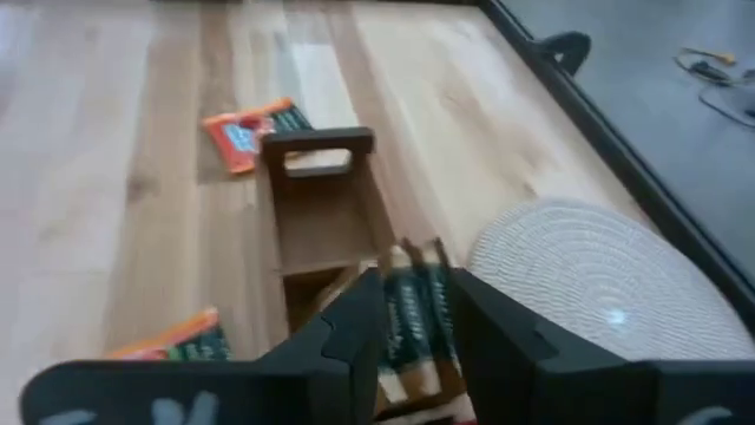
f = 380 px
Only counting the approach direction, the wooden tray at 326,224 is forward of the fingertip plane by 14.3 cm.
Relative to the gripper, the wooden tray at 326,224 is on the left.
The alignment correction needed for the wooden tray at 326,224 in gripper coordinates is 4.6 cm left and 4.1 cm down.
